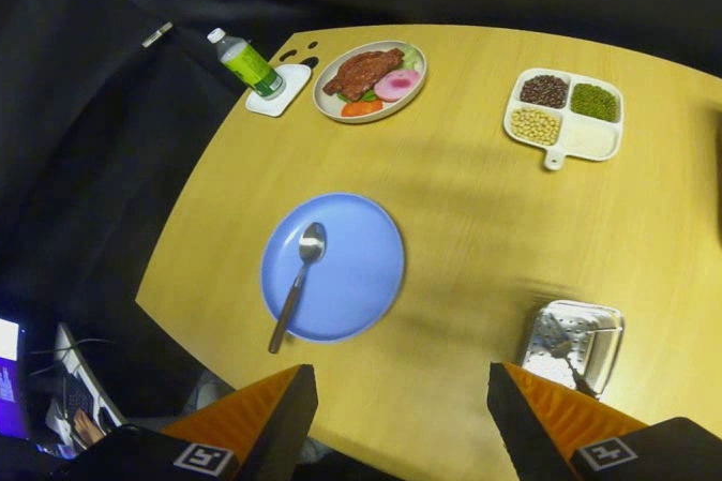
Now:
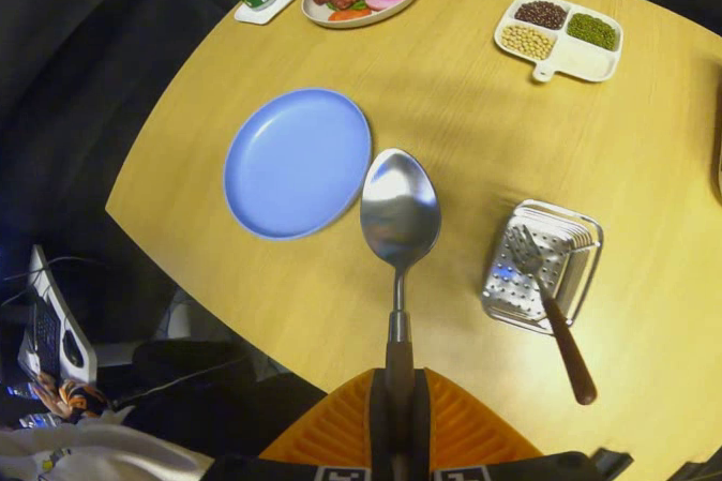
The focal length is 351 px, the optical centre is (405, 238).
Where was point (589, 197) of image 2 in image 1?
[608, 278]
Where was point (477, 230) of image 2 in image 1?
[508, 322]
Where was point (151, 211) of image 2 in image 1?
[186, 310]
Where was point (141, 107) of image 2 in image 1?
[160, 194]
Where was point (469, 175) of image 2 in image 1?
[496, 272]
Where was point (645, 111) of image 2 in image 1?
[652, 182]
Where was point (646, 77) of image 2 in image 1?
[648, 142]
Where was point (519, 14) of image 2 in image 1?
[523, 94]
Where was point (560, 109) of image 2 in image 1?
[573, 194]
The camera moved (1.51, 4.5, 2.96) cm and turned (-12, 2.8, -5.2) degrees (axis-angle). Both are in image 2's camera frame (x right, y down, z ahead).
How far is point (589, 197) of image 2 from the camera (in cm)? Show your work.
Same point in image 1: (608, 278)
Lens distortion: too large to triangulate
Depth by eye ≈ 32.0 cm
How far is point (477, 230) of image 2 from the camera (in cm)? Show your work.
Same point in image 1: (508, 322)
Lens distortion: too large to triangulate
Depth by eye ≈ 34.3 cm
